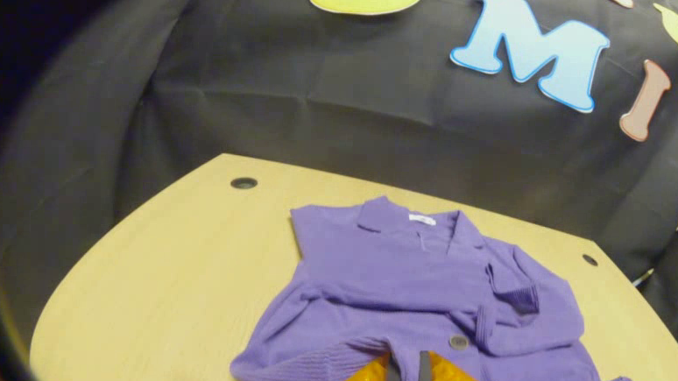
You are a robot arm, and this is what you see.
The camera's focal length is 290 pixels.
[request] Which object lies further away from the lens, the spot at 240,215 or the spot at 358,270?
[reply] spot at 240,215
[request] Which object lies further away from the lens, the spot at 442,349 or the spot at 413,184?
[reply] spot at 413,184
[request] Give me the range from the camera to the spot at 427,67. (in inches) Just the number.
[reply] 24.2
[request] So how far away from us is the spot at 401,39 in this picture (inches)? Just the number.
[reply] 23.9
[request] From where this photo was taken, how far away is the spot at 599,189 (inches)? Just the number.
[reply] 22.5
